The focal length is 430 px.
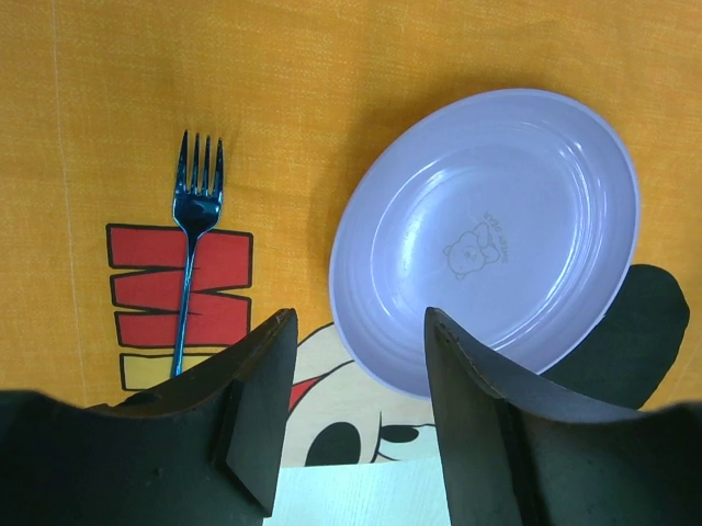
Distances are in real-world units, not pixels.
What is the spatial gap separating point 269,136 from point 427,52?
92mm

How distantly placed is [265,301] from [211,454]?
0.19 metres

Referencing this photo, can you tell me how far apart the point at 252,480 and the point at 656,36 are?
0.998ft

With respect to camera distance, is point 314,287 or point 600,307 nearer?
point 314,287

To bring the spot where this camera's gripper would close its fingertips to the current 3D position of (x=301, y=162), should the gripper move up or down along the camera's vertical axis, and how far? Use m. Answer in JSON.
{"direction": "up", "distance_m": 0.073}

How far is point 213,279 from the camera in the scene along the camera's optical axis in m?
0.24

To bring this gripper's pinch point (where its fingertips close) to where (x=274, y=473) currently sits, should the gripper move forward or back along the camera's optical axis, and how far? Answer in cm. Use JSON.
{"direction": "back", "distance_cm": 3.7}

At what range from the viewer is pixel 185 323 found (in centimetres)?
24.9

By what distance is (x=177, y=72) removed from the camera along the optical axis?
199 millimetres

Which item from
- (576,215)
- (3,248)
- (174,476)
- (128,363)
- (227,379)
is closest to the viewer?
(174,476)

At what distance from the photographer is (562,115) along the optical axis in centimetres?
22.9

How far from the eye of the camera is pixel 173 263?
23.4 centimetres

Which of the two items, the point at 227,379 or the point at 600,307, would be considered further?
the point at 600,307

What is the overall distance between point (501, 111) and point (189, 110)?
0.518ft

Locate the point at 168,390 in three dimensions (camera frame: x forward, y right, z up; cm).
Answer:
(7.9, -3.5, -2.3)

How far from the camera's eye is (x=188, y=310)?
0.811 ft

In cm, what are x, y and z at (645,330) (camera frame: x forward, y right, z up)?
(34.2, 23.3, -5.4)

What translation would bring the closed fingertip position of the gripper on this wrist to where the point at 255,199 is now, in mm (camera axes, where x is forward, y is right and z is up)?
(81, -56, 53)

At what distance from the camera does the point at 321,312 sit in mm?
267

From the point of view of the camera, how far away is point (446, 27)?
0.710ft

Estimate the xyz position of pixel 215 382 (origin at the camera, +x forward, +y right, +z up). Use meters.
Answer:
(0.083, -0.027, -0.023)

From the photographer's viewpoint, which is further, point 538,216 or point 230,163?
point 538,216

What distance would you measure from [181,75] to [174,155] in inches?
1.48

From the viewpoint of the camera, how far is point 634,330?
13.34 inches

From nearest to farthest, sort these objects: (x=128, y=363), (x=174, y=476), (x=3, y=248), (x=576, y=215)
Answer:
1. (x=174, y=476)
2. (x=3, y=248)
3. (x=128, y=363)
4. (x=576, y=215)

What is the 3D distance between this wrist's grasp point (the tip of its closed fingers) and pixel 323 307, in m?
0.12

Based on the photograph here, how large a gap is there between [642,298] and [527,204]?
14.4 cm
